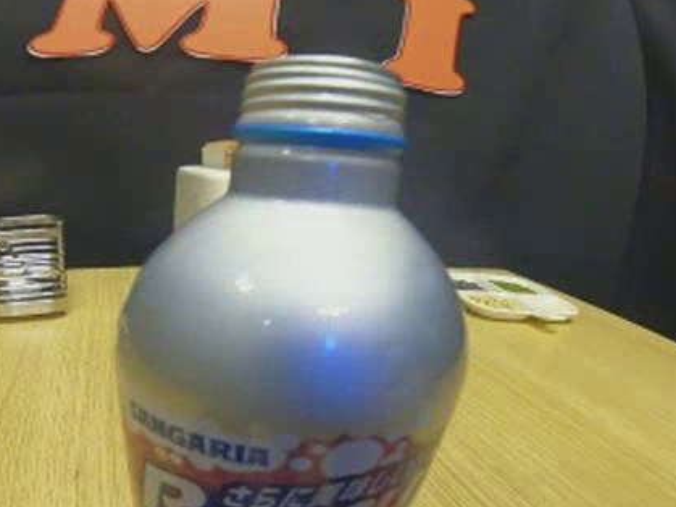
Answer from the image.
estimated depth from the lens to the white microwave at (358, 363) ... not found
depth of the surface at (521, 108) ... 72.7 centimeters
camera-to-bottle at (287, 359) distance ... 7.2 centimeters
